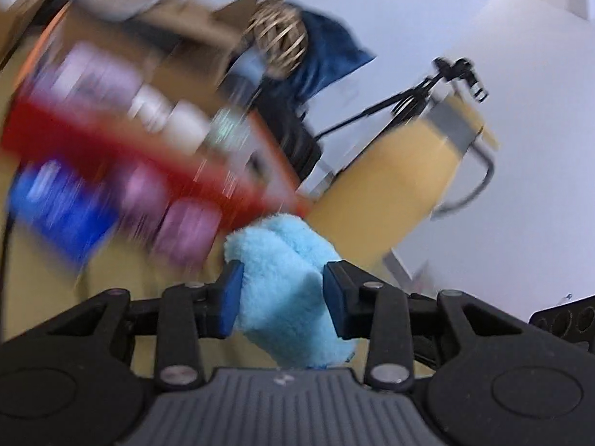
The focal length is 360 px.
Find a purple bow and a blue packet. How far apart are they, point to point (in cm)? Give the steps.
Purple bow: pixel (172, 209), depth ≈ 30.0 cm
Blue packet: pixel (56, 209), depth ≈ 20.9 cm
Difference in the image plane ≈ 5.9 cm
Depth difference = 30.0 - 20.9 = 9.1 cm
Distance = √(difference in the image plane² + depth difference²) = √(5.9² + 9.1²) = 10.8 cm
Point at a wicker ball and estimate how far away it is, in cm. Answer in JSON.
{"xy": [276, 35], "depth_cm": 90.6}
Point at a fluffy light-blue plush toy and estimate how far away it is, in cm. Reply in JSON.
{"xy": [284, 282], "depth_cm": 14.2}
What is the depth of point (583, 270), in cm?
154.5
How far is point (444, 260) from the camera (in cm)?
212.8
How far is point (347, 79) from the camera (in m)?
1.30
